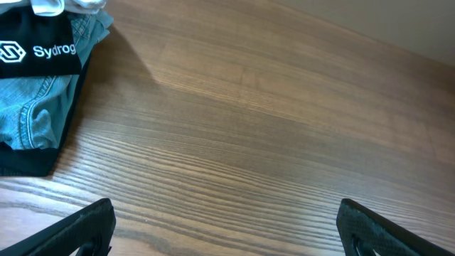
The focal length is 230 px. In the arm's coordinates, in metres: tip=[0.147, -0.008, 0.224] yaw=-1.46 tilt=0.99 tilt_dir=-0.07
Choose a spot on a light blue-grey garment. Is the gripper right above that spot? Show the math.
Light blue-grey garment: pixel (30, 116)
Where the gripper would land: (175, 242)
Gap right in the image ≈ -0.183 m
Gap up in the image ≈ 0.120 m
Image right, in the arm's axes = (cos(yaw), sin(yaw)) = (cos(-1.46), sin(-1.46)) = (0.111, -0.994)
Image up, in the arm's axes = (-sin(yaw), cos(yaw)) = (0.994, 0.111)
Move = gap right × image right + gap up × image up = -0.183 × (0.111, -0.994) + 0.120 × (0.994, 0.111) = (0.099, 0.195) m
Target = tip + move = (0.147, -0.008) + (0.099, 0.195) = (0.246, 0.187) m
Length of the move = √(0.099² + 0.195²) = 0.219 m
Lined up (within 0.02 m)? 0.219 ≥ 0.02, so no
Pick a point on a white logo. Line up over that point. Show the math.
White logo: pixel (37, 52)
Where the gripper would land: (175, 242)
Gap right in the image ≈ -0.191 m
Gap up in the image ≈ 0.190 m
Image right, in the arm's axes = (cos(yaw), sin(yaw)) = (cos(-1.46), sin(-1.46)) = (0.111, -0.994)
Image up, in the arm's axes = (-sin(yaw), cos(yaw)) = (0.994, 0.111)
Move = gap right × image right + gap up × image up = -0.191 × (0.111, -0.994) + 0.190 × (0.994, 0.111) = (0.168, 0.211) m
Target = tip + move = (0.147, -0.008) + (0.168, 0.211) = (0.315, 0.203) m
Length of the move = √(0.168² + 0.211²) = 0.270 m
Already lined up (within 0.02 m)? 0.270 ≥ 0.02, so no
